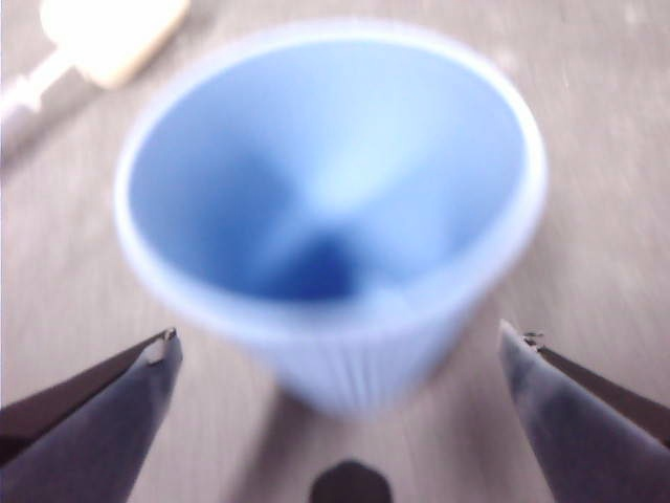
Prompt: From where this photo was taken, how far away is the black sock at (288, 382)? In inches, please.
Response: I can't tell, because I don't see any black sock.

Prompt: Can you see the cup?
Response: yep

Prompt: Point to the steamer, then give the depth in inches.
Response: This photo doesn't show any steamer.

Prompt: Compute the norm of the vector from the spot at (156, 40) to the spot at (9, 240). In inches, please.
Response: My estimate is 5.6 inches.

